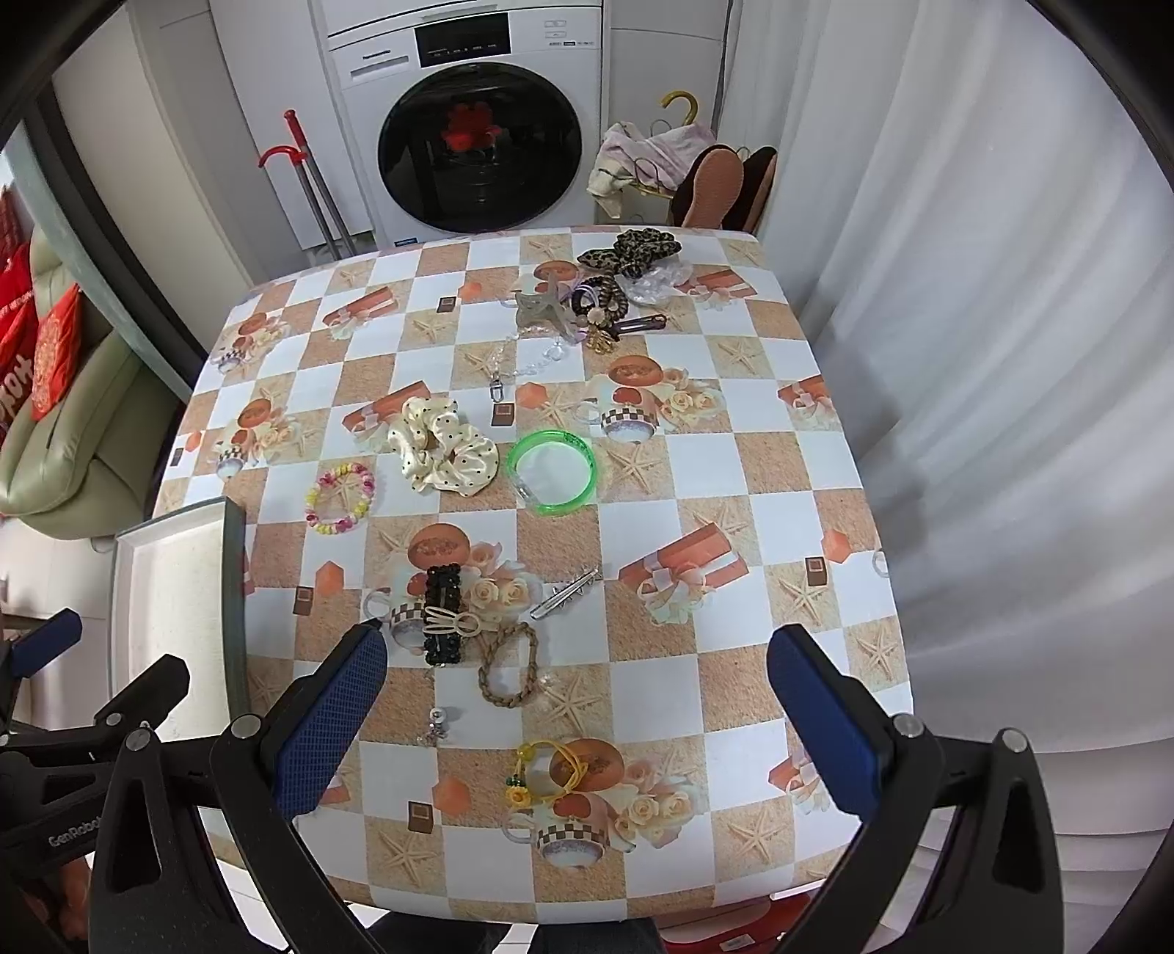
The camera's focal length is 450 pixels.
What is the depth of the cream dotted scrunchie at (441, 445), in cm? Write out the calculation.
Actual span ≈ 7.3 cm
Opposite edges: (409, 483), (469, 422)
Apparent span = √((469 − 409)² + (483 − 422)²) = 86 px
Depth = focal length × actual span ÷ apparent span = 450 × 7.3 ÷ 86 = 38.2 cm
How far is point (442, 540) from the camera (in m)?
0.360
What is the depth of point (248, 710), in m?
0.287
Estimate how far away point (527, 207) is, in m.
0.971
